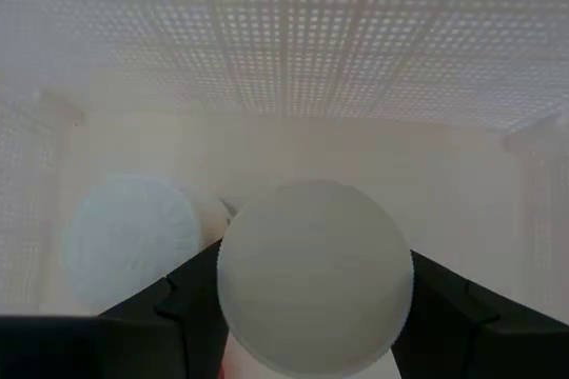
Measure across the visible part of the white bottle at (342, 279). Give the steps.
Real size ≈ 4.3 cm
Edge pixels: (217, 279), (412, 279)
Apparent size = 412 - 217 = 195 px
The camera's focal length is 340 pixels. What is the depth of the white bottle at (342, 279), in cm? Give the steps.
Depth = focal length × real size / apparent size = 340 × 4.3 / 195 = 7.5 cm
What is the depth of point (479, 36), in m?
0.123
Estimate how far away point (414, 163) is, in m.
0.181
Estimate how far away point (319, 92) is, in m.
0.166
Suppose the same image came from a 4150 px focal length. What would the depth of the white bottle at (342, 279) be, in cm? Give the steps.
Depth = focal length × real size / apparent size = 4150 × 4.3 / 195 = 91.5 cm
